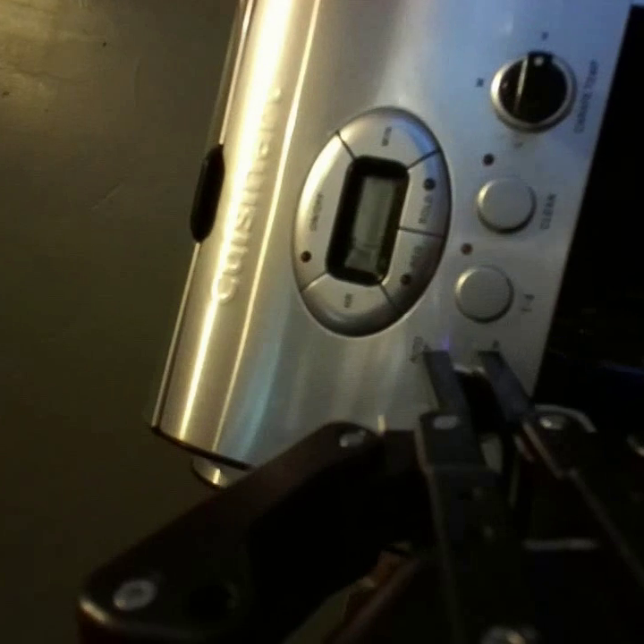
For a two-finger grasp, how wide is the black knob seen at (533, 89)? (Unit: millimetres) Approx. 20 mm.
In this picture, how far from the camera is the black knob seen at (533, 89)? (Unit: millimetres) Approx. 167 mm.
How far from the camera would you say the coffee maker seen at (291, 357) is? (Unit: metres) Approx. 0.184 m.
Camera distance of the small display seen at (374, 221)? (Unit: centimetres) Approx. 18.2 cm.
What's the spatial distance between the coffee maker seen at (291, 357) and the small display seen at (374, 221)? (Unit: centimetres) Approx. 4.5 cm.
